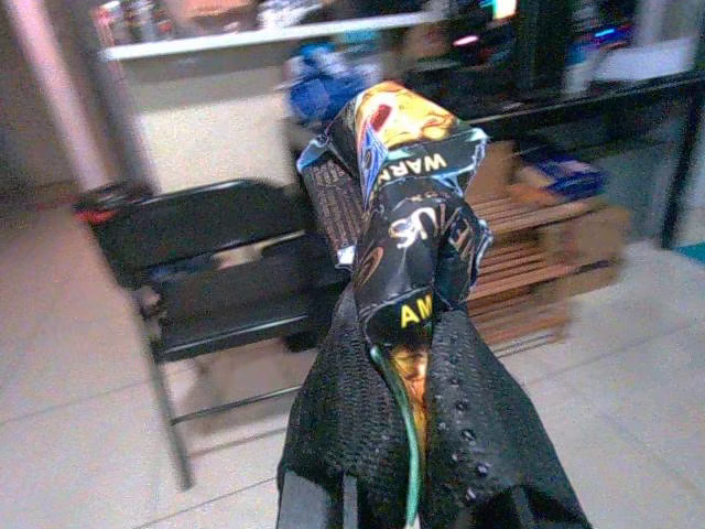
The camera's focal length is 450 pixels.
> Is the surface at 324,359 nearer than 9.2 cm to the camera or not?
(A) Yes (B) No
A
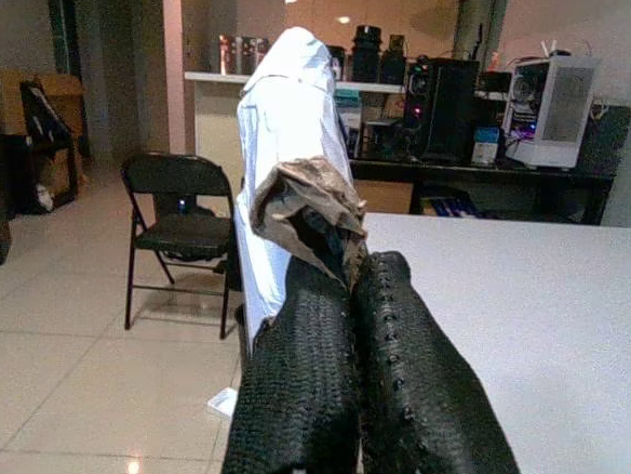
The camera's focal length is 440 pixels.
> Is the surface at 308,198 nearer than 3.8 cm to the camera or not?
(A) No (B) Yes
A
